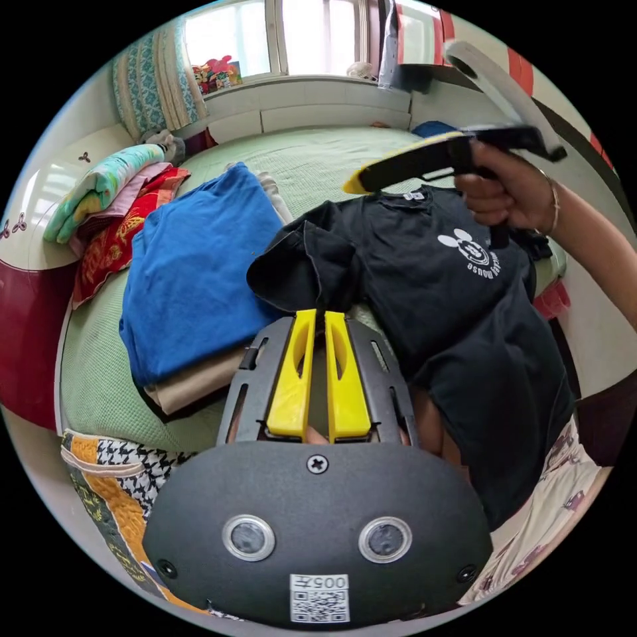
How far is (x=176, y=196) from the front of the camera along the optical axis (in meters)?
0.478

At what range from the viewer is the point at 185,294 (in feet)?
0.539

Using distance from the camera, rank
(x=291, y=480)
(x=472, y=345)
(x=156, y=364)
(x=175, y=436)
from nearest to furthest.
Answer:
(x=291, y=480) < (x=156, y=364) < (x=175, y=436) < (x=472, y=345)

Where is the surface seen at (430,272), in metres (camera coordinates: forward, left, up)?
(0.281, -0.188, 0.086)

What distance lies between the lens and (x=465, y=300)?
25.9cm

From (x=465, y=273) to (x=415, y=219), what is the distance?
159mm

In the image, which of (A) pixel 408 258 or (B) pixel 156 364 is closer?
(B) pixel 156 364

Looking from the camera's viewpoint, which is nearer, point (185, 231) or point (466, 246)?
point (185, 231)

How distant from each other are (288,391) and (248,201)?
0.277 m

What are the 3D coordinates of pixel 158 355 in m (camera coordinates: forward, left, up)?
(0.135, 0.156, -0.032)

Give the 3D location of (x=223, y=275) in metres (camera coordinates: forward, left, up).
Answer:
(0.189, 0.111, 0.054)

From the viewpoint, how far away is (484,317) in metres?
0.252

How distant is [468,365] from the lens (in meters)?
0.208

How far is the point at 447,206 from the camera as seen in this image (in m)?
0.372

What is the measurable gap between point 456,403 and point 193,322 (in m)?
0.330

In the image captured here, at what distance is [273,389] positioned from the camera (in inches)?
2.91

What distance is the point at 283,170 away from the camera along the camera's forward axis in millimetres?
447

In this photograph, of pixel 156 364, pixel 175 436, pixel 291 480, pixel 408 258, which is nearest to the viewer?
pixel 291 480

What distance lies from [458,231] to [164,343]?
563 mm

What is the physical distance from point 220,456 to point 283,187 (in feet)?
1.688

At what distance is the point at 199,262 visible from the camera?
7.18 inches

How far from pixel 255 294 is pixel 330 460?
6.79 inches

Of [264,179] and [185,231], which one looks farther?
[264,179]
